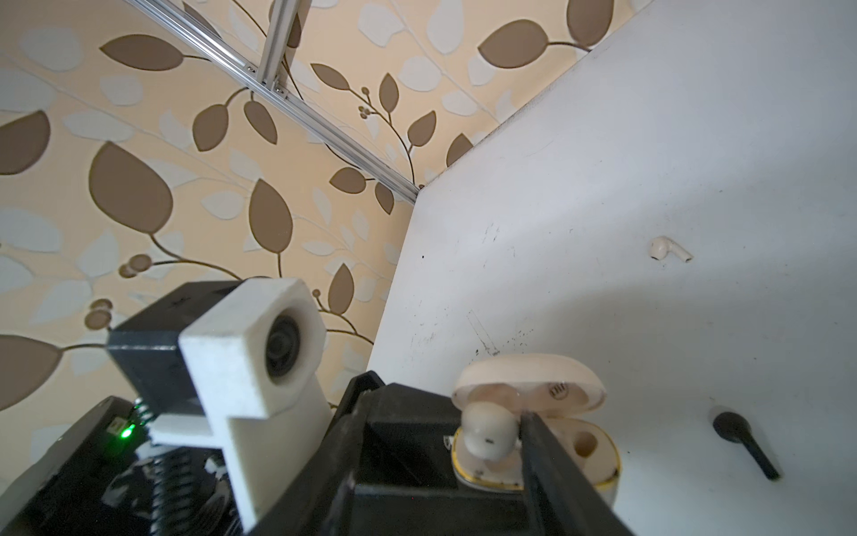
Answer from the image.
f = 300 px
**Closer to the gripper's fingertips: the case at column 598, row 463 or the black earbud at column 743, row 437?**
case

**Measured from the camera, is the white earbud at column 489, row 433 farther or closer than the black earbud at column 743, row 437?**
closer

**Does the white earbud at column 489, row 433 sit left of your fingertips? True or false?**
false

